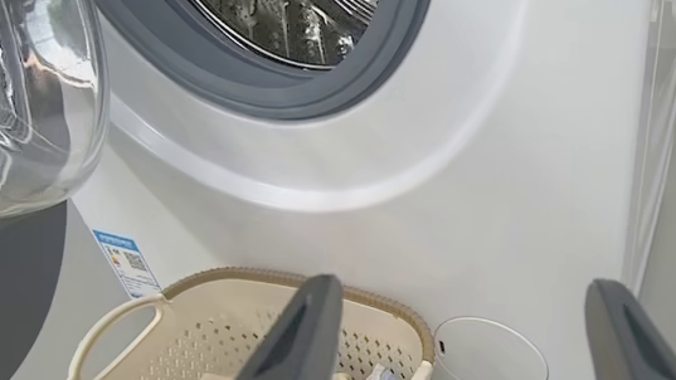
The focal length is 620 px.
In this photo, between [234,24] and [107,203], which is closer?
[234,24]

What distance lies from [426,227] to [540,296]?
100 mm

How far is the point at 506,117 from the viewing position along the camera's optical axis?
0.37 meters

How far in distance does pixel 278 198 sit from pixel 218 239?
0.10 m

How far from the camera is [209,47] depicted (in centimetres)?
52.8

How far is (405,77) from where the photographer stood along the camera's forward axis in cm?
41.9

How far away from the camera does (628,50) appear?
31.1 centimetres

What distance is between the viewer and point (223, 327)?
0.62 m

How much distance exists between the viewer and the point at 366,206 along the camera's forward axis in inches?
19.07

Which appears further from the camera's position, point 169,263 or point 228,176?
point 169,263

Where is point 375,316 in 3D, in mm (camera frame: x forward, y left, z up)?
(536, -33, -108)

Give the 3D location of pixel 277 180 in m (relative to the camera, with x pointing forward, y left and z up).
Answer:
(0.542, 0.049, 0.008)

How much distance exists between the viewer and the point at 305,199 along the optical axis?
52.7 centimetres

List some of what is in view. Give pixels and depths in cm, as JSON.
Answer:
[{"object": "basket", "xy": [141, 347], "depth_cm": 57.4}]

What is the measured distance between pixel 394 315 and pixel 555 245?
16.3 cm

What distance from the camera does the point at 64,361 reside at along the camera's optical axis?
0.75 meters

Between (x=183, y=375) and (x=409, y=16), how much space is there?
1.324 feet
